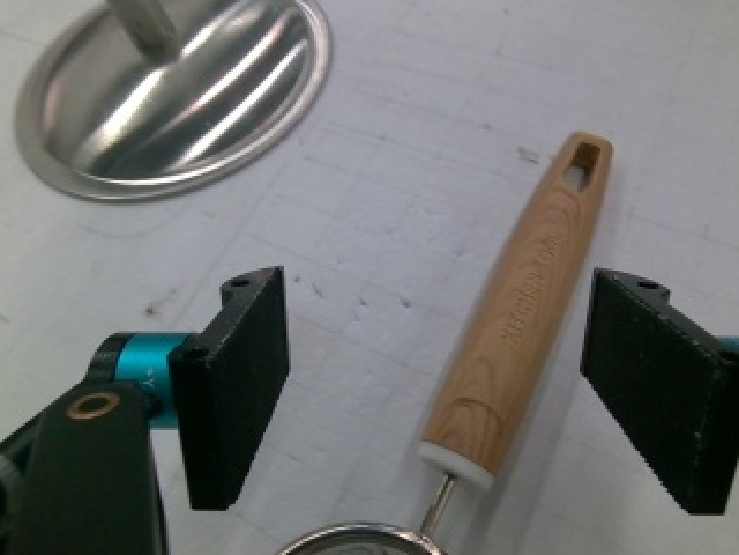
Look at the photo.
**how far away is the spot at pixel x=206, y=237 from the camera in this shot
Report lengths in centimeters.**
About 18.9 centimeters from the camera.

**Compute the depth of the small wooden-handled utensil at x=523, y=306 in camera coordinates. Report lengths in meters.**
About 0.140 meters.

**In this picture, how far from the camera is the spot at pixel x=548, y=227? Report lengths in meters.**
Depth: 0.152 meters.

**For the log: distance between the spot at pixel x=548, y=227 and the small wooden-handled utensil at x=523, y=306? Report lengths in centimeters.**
I'd say 2.9 centimeters.

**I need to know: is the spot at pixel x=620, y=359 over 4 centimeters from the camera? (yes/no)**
Yes

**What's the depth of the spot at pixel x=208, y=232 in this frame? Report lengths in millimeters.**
I'd estimate 190 millimeters.

